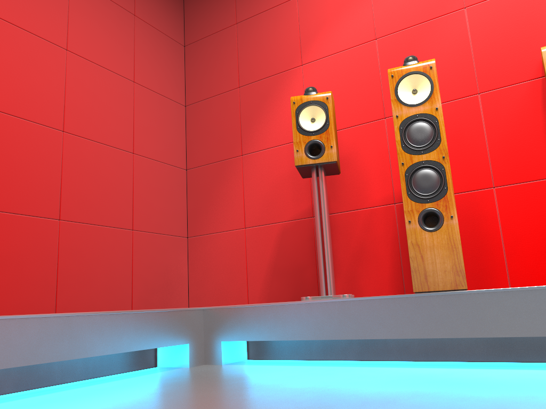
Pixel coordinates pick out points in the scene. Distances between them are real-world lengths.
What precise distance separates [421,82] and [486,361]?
3.80 ft

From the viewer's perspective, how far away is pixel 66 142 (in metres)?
2.63

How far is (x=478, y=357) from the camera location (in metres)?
1.72

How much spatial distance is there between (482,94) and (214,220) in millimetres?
1814

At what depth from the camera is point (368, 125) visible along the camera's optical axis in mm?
2734

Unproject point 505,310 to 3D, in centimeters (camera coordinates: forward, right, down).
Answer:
(152, 75, 34)

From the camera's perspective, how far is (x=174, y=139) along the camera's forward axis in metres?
3.40

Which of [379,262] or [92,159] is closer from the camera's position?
[379,262]

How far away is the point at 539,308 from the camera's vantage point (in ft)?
4.82

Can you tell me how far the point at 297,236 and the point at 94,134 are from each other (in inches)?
53.4

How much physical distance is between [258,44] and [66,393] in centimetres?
252

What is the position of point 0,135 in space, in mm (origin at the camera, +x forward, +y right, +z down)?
(2315, -1333, -341)

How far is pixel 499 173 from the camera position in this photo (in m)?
2.32

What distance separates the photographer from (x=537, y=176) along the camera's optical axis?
223cm

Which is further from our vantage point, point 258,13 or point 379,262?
point 258,13

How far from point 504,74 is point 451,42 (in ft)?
1.11

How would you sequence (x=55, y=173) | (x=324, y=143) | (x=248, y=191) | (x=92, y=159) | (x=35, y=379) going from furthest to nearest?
(x=248, y=191)
(x=92, y=159)
(x=55, y=173)
(x=324, y=143)
(x=35, y=379)

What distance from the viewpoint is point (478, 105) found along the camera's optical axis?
2.42m

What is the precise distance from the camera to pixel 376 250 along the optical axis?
2.60 m

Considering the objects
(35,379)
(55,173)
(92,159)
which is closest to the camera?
(35,379)

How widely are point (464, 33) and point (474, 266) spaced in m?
1.24

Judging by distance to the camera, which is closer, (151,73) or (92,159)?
(92,159)

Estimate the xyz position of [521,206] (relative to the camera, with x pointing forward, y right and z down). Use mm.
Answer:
(2248, 1180, 11)
